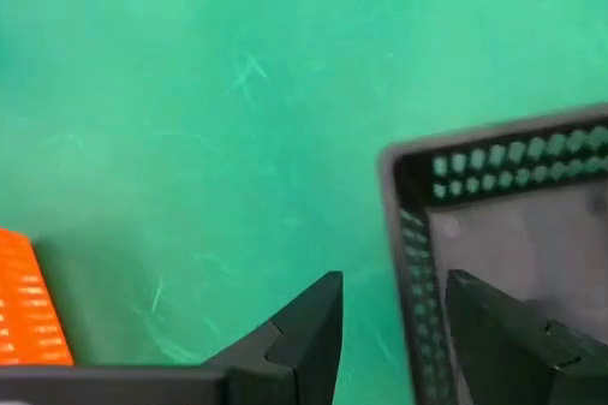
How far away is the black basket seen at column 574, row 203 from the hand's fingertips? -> About 11.1 centimeters.
